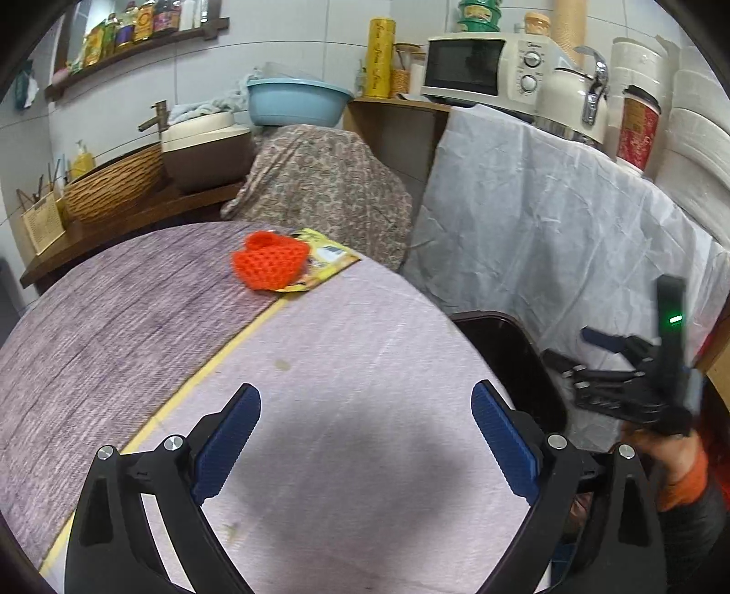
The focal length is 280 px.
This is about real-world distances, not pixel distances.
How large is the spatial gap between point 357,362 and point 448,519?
0.146m

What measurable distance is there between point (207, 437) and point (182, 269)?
31.9cm

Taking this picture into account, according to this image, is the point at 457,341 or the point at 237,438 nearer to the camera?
the point at 237,438

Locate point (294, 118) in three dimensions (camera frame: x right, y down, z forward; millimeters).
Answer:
(-199, -518, 633)

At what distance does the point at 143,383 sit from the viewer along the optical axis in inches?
7.30

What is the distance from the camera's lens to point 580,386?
16.6 cm

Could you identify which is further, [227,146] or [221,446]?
[227,146]

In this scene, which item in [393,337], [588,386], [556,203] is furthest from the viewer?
[556,203]

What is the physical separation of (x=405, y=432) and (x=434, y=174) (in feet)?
2.183

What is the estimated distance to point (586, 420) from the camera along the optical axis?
1.251 ft

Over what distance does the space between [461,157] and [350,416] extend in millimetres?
625

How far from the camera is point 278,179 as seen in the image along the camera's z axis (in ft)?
2.088

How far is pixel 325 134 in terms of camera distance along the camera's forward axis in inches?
25.05

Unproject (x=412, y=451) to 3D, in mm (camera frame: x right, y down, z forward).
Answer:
(32, 104, 176)

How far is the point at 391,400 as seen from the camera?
0.680 feet

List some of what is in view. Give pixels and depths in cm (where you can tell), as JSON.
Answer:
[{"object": "flat yellow packet", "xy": [331, 256], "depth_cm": 33.4}, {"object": "orange foam net", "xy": [269, 265]}, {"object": "desk", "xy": [347, 366], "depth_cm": 22.9}]

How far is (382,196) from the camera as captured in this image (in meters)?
0.849

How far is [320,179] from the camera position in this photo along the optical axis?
2.283ft
